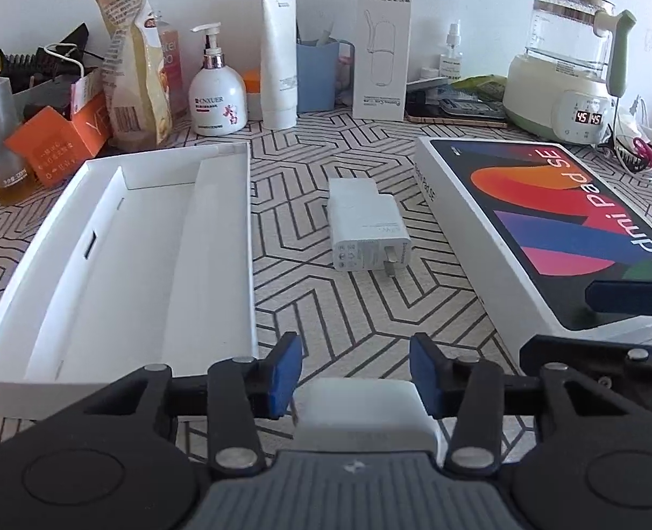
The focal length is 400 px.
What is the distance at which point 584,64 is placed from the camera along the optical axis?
1.375 feet

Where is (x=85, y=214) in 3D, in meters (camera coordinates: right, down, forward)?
(-0.196, -0.039, 0.282)

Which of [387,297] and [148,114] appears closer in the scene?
[387,297]

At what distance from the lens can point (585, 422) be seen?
0.204 ft

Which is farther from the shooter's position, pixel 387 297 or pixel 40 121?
pixel 40 121

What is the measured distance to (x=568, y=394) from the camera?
83 millimetres

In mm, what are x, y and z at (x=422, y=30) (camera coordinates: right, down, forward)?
(150, -375, 552)

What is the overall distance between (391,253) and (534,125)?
384 millimetres

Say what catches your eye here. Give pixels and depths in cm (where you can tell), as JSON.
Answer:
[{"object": "empty white tray", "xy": [219, 249], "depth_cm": 24.5}, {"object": "white charger", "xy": [367, 416]}, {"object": "orange box", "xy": [57, 141], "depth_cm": 35.6}, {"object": "Redmi Pad SE box", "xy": [563, 227], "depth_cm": 25.3}, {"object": "kettle", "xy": [568, 71], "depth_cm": 42.5}]

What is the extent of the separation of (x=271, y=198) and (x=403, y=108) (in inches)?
10.52

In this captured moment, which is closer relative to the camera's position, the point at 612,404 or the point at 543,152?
the point at 612,404

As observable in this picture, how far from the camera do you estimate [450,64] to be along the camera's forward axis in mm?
570

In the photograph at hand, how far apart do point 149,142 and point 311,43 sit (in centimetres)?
27.4

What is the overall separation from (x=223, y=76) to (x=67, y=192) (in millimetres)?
248

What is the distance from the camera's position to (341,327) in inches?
9.42

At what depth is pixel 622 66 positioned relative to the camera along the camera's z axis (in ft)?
1.173

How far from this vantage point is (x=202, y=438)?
18.0cm

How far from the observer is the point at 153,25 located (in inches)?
13.50
